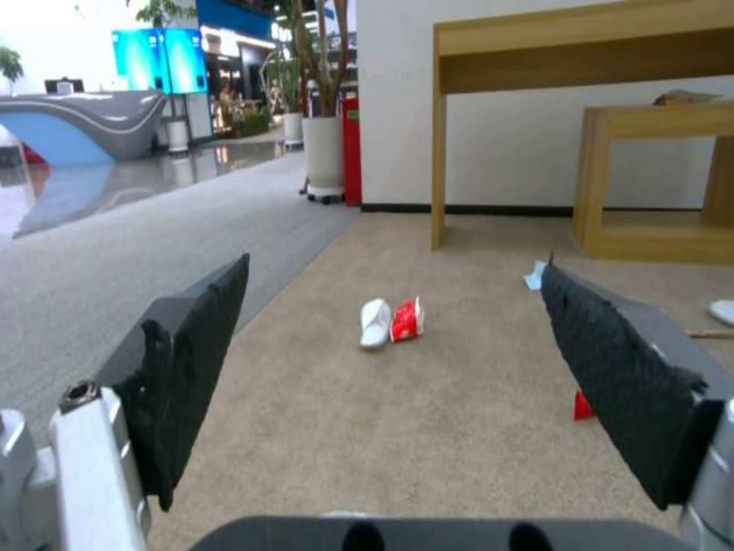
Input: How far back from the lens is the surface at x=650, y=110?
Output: 141.8 cm
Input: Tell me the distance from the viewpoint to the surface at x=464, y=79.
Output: 188.7 cm
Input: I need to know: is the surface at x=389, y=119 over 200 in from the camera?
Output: No
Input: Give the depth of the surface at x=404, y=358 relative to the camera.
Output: 107.3 cm
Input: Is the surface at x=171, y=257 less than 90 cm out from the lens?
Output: No
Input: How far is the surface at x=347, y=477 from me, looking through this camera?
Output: 74.6 cm
